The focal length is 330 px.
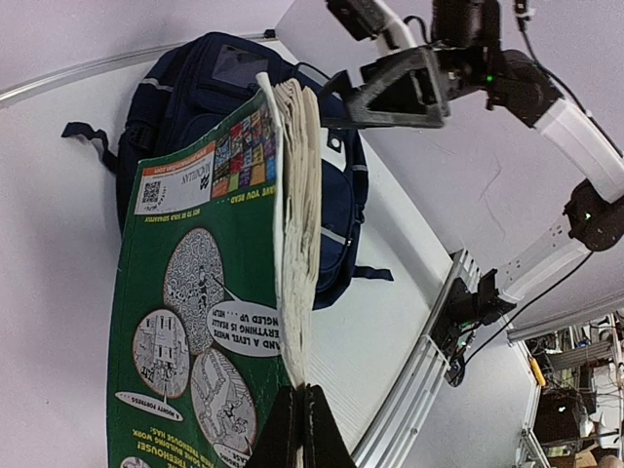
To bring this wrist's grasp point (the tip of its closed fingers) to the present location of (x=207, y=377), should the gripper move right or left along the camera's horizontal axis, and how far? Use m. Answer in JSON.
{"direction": "left", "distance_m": 0.040}

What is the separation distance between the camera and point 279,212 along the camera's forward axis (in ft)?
0.374

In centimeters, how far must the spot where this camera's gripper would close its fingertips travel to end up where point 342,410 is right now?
40.6

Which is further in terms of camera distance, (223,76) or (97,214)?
(223,76)

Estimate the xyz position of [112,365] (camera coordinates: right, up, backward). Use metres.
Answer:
(-0.108, -0.078, -0.156)

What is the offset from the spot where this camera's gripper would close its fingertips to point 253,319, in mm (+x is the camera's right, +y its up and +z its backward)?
(-19, 18, -26)

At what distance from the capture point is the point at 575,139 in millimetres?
288

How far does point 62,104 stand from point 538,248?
0.784 metres

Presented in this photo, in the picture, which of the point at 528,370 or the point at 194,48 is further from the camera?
the point at 528,370

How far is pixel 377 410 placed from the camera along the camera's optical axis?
18.34 inches

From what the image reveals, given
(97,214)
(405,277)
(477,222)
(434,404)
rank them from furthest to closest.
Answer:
1. (477,222)
2. (405,277)
3. (434,404)
4. (97,214)

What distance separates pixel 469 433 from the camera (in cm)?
54.3

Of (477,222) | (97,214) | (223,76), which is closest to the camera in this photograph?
(97,214)

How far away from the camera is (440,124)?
23.3 cm

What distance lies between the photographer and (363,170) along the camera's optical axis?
56.8cm

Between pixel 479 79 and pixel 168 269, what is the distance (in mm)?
333

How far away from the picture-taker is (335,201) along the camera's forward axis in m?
0.441

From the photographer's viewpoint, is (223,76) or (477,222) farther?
(477,222)

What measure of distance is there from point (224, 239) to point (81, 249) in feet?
0.994

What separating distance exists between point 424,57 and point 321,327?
38.4cm

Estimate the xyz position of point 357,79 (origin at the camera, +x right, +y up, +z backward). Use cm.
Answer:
(12.6, 34.8, -72.1)

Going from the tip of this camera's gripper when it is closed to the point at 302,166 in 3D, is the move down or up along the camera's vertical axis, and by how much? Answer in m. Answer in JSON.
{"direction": "up", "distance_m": 0.074}

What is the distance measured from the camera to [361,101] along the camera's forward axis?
0.222 meters

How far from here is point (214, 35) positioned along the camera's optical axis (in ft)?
1.431

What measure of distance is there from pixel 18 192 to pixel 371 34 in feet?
1.422

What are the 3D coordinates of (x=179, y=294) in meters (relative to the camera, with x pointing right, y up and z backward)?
(-0.057, -0.031, -0.144)

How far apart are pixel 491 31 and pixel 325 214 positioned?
294 mm
